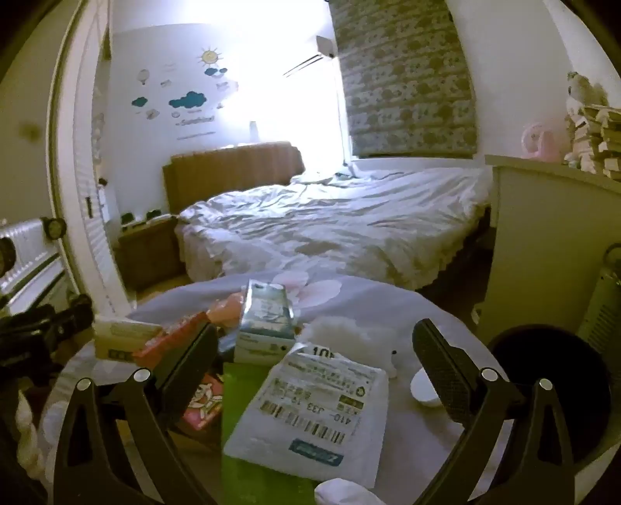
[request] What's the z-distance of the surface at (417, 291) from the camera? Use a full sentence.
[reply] In camera coordinates, the surface at (417, 291) has a depth of 75.2 cm.
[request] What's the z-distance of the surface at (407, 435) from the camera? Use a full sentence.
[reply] In camera coordinates, the surface at (407, 435) has a depth of 13.9 cm.
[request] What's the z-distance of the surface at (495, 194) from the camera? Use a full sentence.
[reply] In camera coordinates, the surface at (495, 194) has a depth of 44.8 cm.
